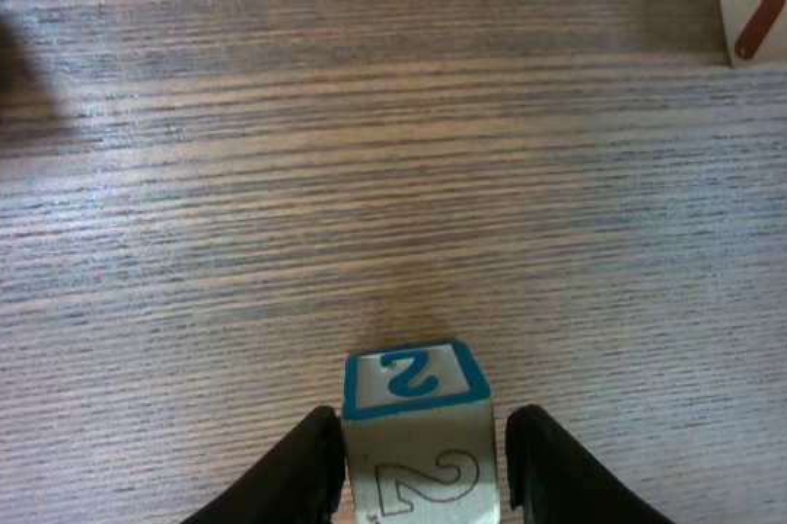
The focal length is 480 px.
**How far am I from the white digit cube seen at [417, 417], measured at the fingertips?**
0.01 meters.

